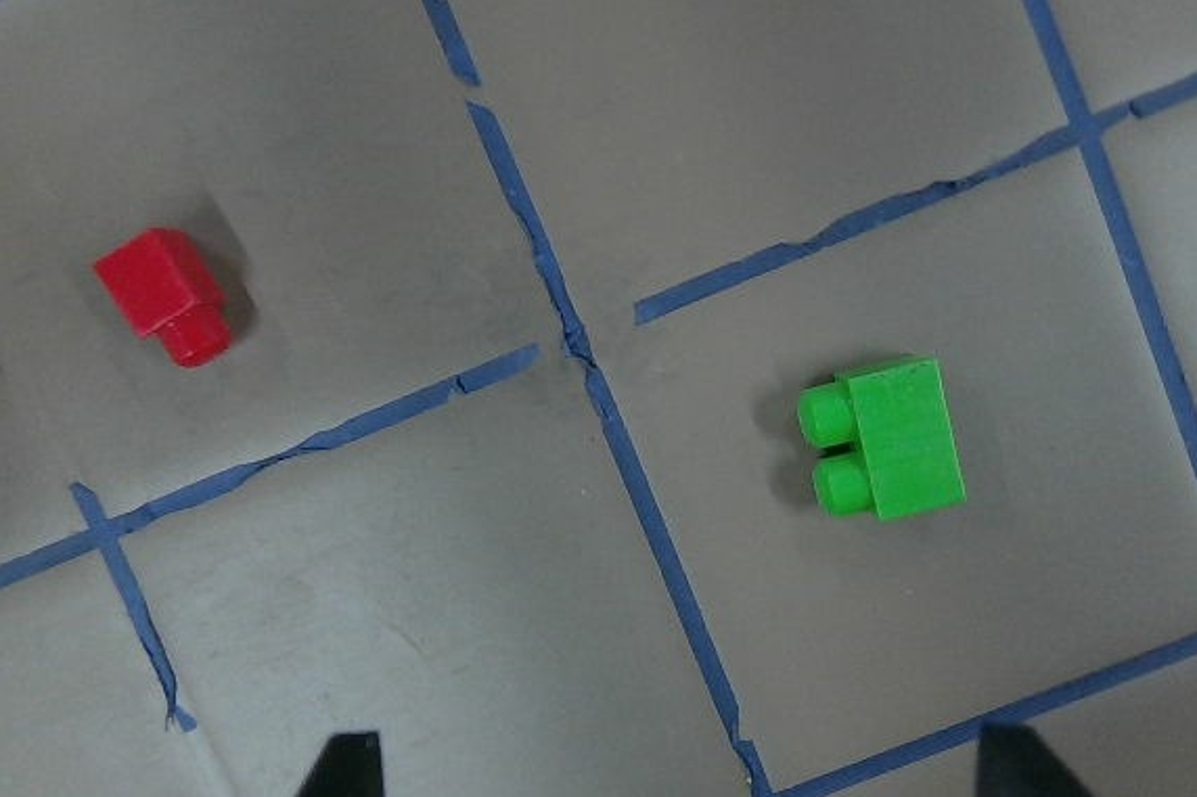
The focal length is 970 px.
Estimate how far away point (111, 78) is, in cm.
42.8
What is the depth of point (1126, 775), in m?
0.458
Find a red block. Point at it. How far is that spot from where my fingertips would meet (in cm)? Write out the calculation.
Where the fingertips would meet: pixel (674, 750), depth ≈ 16.0 cm
Red block: pixel (164, 289), depth ≈ 40.8 cm
Ahead = object depth − fingertip depth = 40.8 − 16.0 = 24.8 cm
Right of the fingertips ≈ -19.6 cm
Down from the fingertips ≈ -10.4 cm
Straight-line distance = √(ahead² + right² + down²) = √(24.8² + (-19.6)² + (-10.4)²) = 33.3 cm
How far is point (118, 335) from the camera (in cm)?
44.3
